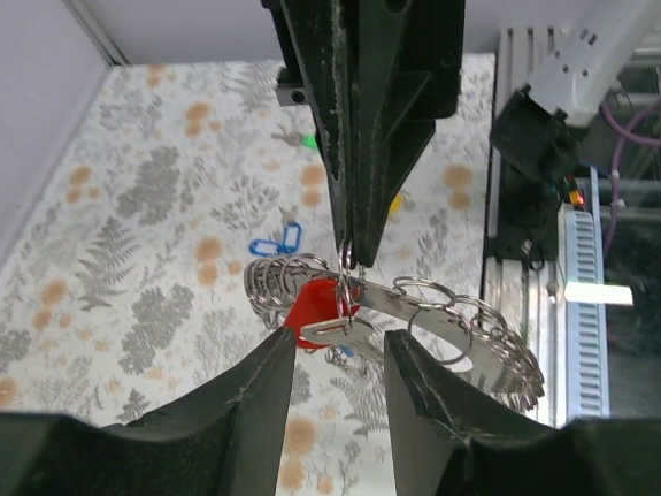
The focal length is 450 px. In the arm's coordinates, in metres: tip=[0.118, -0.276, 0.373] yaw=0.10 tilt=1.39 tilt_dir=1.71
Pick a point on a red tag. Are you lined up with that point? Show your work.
Red tag: pixel (315, 305)
Going straight down, the gripper lands at: (398, 468)
Offset right in the image ≈ -0.009 m
Offset up in the image ≈ 0.014 m
Image right, in the arm's axes = (cos(yaw), sin(yaw)) = (cos(0.10), sin(0.10)) = (0.995, 0.100)
Image up, in the arm's axes = (-sin(yaw), cos(yaw)) = (-0.100, 0.995)
Move = offset right × image right + offset up × image up = -0.009 × (0.995, 0.100) + 0.014 × (-0.100, 0.995) = (-0.010, 0.013) m
Target = tip + move = (0.118, -0.276) + (-0.010, 0.013) = (0.108, -0.263) m
Distance to move = √((-0.010)² + 0.013²) = 0.016 m
Lined up (within 0.02 m)? 0.016 < 0.02, so yes
